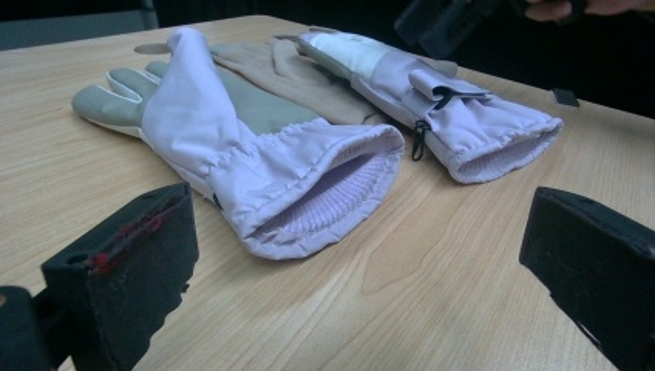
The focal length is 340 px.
In this image, the depth of the point at <623, 155> is roughly 27.1 centimetres.
Along the camera's viewing axis, the point at <240, 311> is 14.0 centimetres out.
The distance from the point at <570, 303> to the point at <530, 33> is 43.4 centimetres.
Relative to the camera, the point at <570, 303> sits at a depth of 7.3 centimetres.
Of the point at <516, 314> and the point at <76, 84>, the one nearer the lens is the point at <516, 314>.
The depth of the point at <221, 115> is 19.6 centimetres.
The distance from the camera to the point at <530, 33> is 40.1 centimetres.
